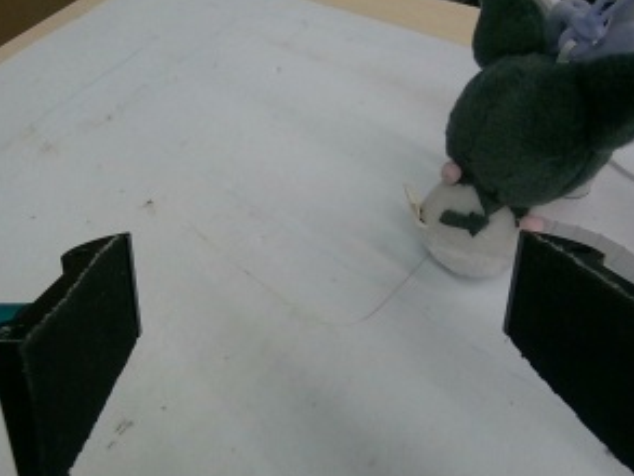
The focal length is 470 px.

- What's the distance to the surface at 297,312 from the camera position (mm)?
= 245
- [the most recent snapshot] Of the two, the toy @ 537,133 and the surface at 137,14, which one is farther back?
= surface at 137,14
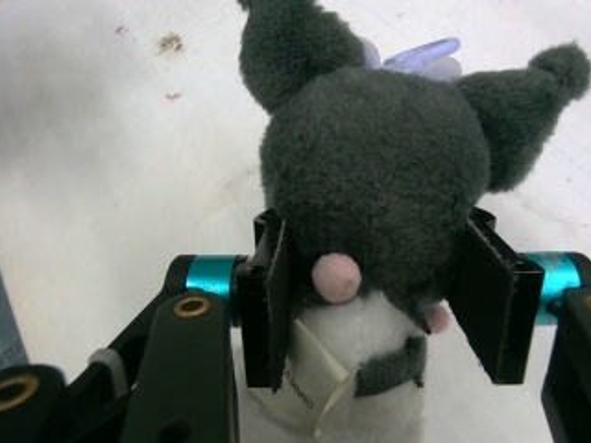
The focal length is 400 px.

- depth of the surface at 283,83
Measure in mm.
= 89
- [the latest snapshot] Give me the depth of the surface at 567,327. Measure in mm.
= 64
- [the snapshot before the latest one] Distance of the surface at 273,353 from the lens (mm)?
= 233
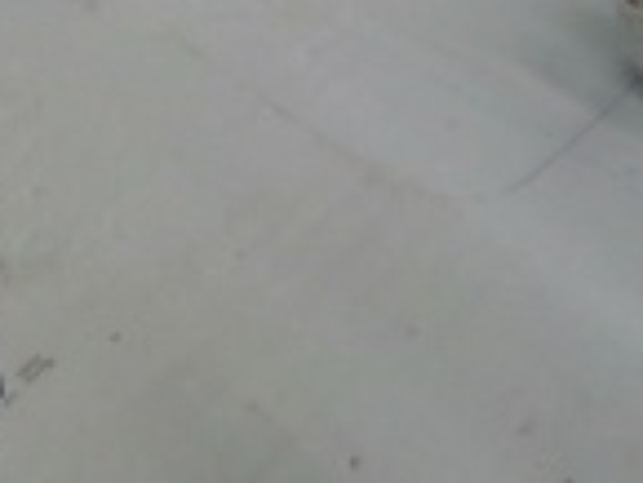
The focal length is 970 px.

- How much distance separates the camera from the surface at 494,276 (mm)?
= 238
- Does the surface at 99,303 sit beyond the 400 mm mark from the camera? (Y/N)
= N
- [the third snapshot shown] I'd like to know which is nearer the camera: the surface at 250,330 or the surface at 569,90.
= surface at 250,330
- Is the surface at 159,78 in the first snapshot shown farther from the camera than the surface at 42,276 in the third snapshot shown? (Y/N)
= Y
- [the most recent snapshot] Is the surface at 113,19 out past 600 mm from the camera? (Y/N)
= N
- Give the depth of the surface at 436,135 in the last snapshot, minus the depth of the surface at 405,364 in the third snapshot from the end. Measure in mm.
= 44
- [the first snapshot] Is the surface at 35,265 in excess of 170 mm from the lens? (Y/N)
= Y
